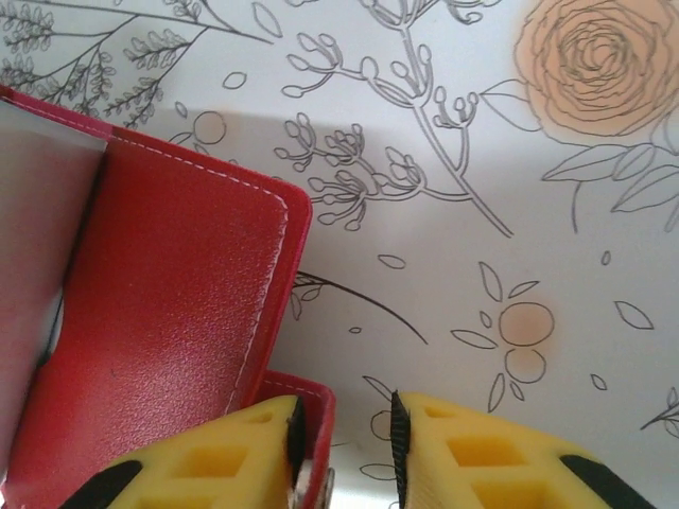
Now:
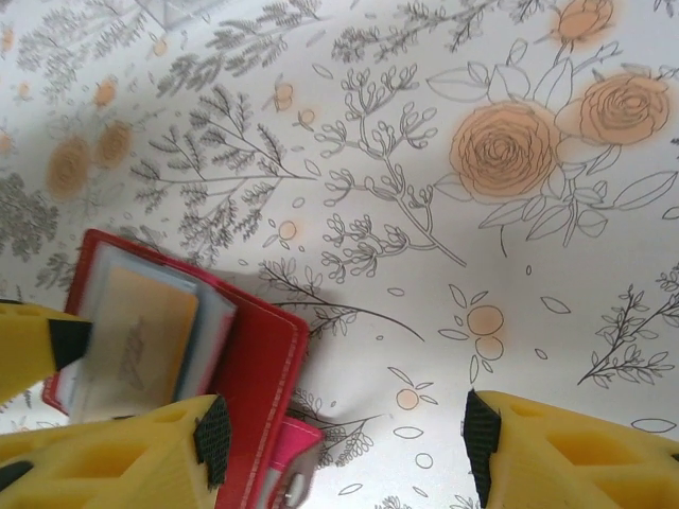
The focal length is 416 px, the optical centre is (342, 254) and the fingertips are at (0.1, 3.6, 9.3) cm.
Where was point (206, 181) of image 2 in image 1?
[51, 6]
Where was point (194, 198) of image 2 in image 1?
[26, 35]
